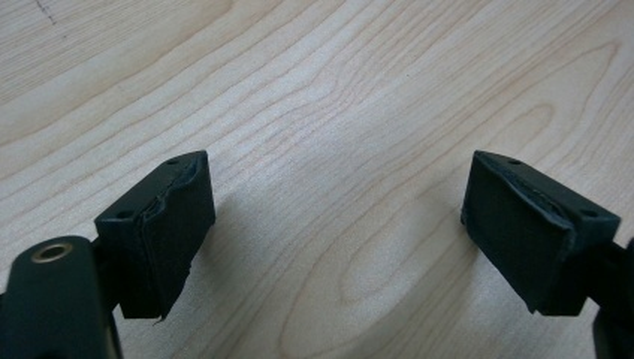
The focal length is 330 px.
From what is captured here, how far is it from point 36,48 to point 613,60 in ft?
0.762

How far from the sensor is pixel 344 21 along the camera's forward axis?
13.7cm

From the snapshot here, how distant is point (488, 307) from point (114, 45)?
0.164 meters

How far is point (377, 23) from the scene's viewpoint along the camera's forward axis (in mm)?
137

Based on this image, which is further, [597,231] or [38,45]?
[38,45]

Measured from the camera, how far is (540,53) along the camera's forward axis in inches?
5.20

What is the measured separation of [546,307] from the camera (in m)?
0.064

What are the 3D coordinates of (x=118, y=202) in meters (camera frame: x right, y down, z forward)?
(-0.041, 0.005, 0.066)

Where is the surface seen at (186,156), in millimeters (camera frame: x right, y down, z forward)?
(-35, -6, 88)

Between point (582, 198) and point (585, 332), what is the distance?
1.93 inches

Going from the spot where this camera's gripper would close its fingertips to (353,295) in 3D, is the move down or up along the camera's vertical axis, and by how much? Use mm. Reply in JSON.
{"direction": "down", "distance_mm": 31}

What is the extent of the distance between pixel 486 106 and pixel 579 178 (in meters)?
0.039

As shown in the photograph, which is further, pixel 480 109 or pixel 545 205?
pixel 480 109

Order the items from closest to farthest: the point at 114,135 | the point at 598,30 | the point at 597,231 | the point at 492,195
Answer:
the point at 597,231, the point at 492,195, the point at 114,135, the point at 598,30

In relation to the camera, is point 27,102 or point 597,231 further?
point 27,102

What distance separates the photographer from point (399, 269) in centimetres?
9.7

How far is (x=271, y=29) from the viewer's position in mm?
135

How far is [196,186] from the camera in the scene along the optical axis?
81 mm

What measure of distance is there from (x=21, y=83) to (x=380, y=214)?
141 millimetres

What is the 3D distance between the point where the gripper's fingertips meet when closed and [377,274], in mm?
31

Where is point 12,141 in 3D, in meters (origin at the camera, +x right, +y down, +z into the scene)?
(-0.105, -0.013, 0.111)

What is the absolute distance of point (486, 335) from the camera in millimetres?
90

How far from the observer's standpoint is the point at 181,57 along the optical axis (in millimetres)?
128

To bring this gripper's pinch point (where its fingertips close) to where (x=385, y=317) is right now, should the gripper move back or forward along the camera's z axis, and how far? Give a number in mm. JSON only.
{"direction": "back", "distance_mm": 20}

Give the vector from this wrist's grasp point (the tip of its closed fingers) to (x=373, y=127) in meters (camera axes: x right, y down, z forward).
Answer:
(0.010, -0.021, 0.005)

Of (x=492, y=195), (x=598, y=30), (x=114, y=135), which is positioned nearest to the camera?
(x=492, y=195)

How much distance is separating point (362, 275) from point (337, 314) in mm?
13
